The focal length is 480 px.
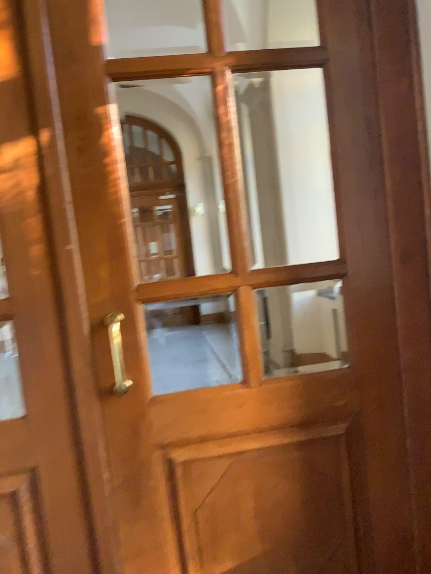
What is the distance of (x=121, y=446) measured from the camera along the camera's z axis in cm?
154

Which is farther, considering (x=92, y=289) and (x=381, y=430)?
(x=381, y=430)

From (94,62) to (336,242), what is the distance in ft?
3.15

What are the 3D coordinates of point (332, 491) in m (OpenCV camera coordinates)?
(0.41, 0.74, 1.67)

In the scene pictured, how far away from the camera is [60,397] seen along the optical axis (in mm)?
1489

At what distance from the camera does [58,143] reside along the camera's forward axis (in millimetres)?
1436

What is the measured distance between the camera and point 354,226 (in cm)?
161

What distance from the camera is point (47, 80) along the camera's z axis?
141cm

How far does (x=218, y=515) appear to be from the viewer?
5.31ft

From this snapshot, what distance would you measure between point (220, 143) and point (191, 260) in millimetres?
388

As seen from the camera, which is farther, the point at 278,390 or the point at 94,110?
the point at 278,390

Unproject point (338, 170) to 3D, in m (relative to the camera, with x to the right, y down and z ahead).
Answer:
(0.42, -0.37, 1.60)

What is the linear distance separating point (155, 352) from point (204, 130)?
1292 mm

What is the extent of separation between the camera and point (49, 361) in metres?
1.48

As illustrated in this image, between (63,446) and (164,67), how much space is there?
1233mm

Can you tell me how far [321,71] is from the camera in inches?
62.1

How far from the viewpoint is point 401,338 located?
5.39 feet

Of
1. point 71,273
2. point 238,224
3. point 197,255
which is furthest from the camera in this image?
point 197,255

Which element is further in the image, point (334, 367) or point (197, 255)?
point (197, 255)

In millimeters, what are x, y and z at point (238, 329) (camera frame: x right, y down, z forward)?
(78, 163, 1586)

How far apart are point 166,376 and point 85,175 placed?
70 centimetres

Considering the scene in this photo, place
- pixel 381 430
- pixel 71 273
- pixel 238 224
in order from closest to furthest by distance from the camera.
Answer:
pixel 71 273
pixel 238 224
pixel 381 430

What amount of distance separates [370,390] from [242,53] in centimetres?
121
